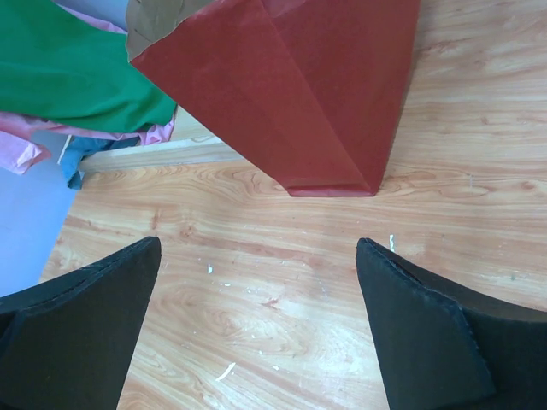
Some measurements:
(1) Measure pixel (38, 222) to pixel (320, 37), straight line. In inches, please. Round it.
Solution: Close to 31 inches.
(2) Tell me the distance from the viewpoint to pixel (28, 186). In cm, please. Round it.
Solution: I'd say 75 centimeters.
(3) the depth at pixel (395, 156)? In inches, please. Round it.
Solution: The camera is 15 inches from pixel (395, 156).
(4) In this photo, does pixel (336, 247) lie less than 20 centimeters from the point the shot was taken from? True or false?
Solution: false
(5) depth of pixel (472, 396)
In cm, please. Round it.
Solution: I'd say 7 centimeters.
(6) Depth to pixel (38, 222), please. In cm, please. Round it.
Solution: Roughly 77 centimeters from the viewpoint.
